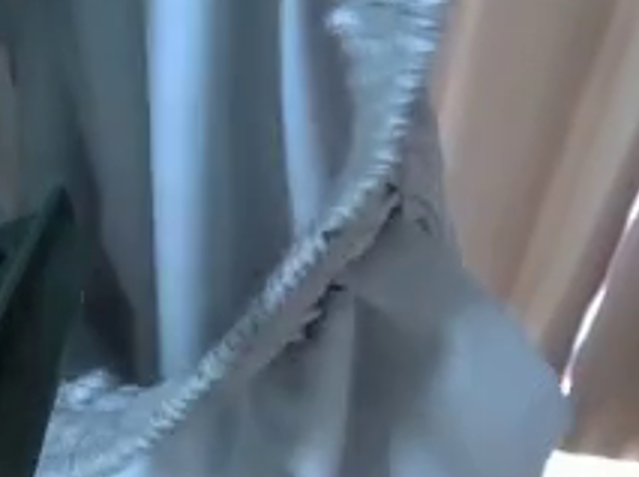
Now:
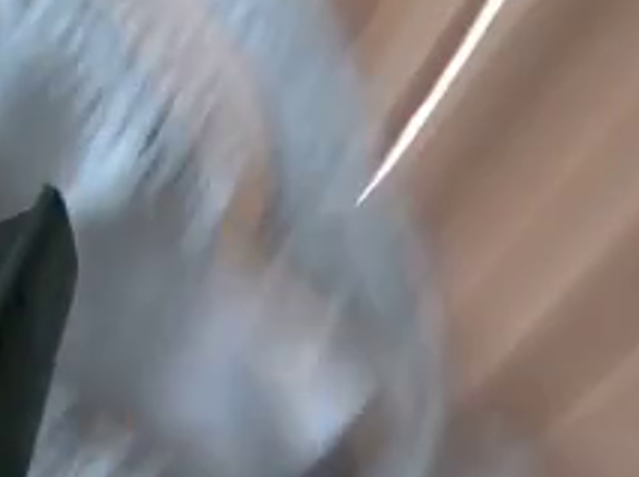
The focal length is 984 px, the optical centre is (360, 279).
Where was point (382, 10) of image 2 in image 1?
[621, 11]
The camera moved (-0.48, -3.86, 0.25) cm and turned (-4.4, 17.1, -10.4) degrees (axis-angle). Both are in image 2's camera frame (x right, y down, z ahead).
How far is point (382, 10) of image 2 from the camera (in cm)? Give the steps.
Same point in image 1: (621, 11)
Lens distortion: small
Without the rotation = (621, 11) rotated by (4.4, -17.1, 10.4) degrees = (375, -35)
Disparity in y = -35 - 10 = -45 px
Pixels from centre = -35 - 279 = -314 px
Depth = (focal length · move down - pixels from centre · move ahead) / disparity = (984 · (-3.86) - (-314) · 0.25) / (-45) = (-3798.24 - (-78.5)) / (-45) = -3719.74 / (-45) = 82.7 cm
